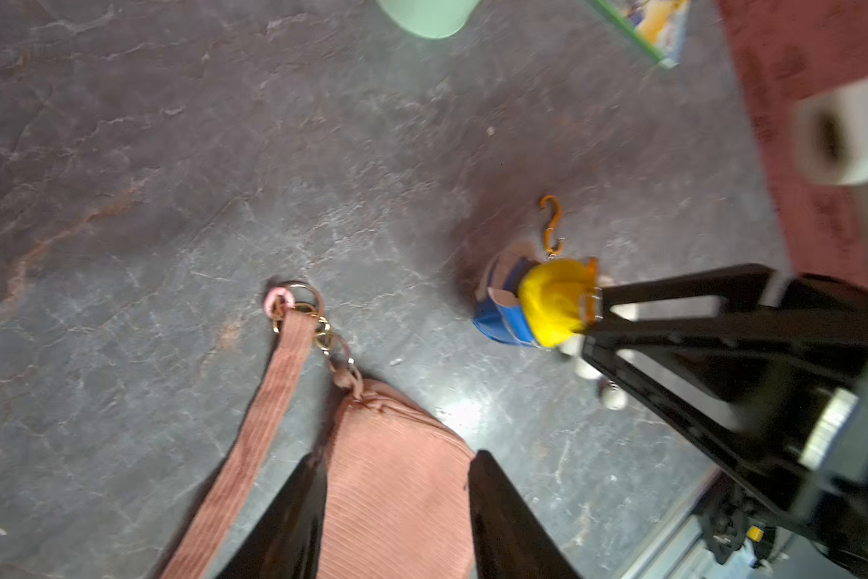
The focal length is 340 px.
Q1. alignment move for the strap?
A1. left by 11.0 cm and down by 12.7 cm

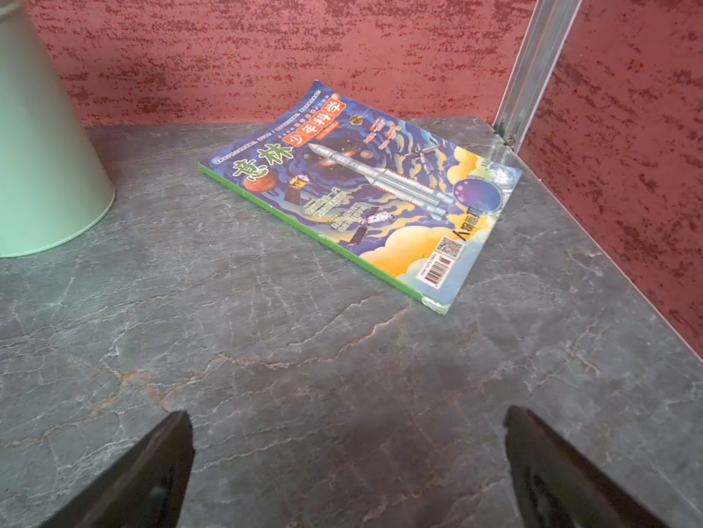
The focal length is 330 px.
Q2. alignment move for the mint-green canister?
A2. left by 21.9 cm and up by 3.1 cm

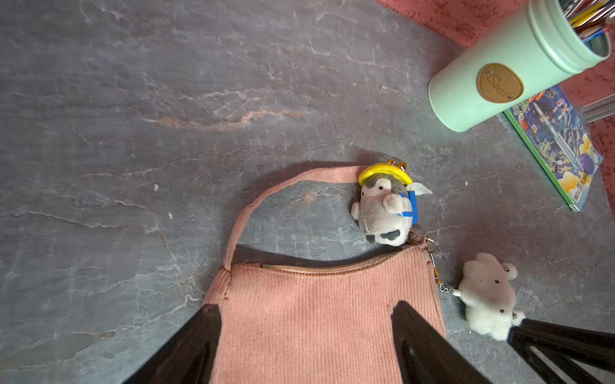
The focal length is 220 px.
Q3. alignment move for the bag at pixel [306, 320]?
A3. right by 0.1 cm and down by 11.4 cm

